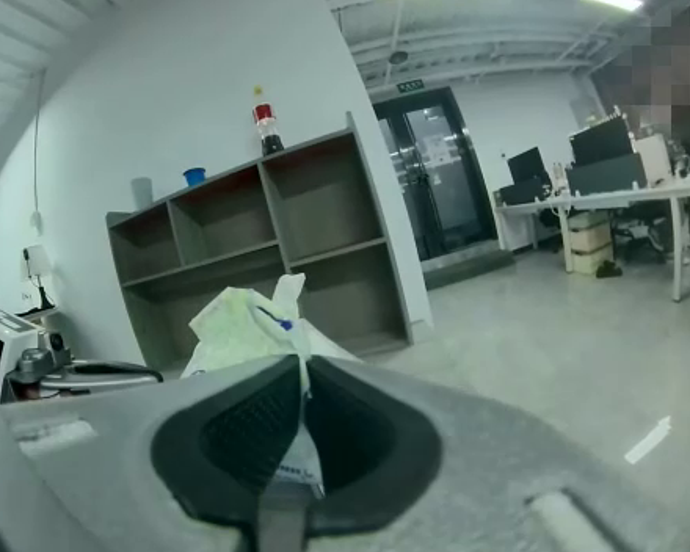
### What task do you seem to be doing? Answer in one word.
Holding

### Which is closer to the camera if you compare the point at 436,140 and the point at 248,314? Answer in a sentence.
It's the point at 248,314.

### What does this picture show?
It shows a gripper holding a crumpled, pale bag-like item in an office, with a grey shelf unit ahead and desks off to the right.

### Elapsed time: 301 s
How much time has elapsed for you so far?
301 seconds

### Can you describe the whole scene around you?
I'm in an office-like room with white walls, a pale shiny floor and a grey open shelf unit with a few items on top, including a blue container. My gripper is holding a crumpled, pale plastic-looking item in front of the shelf. To the right there are desks with dark monitors, and dark-framed glass doors stand in the background.

